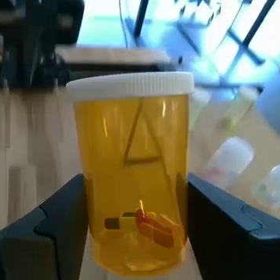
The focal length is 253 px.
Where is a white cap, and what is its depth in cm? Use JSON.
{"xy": [130, 84], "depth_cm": 7.9}
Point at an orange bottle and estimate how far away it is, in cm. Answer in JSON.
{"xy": [132, 179], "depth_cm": 8.6}
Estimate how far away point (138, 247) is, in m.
0.089
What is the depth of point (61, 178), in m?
0.436
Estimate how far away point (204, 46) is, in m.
2.852
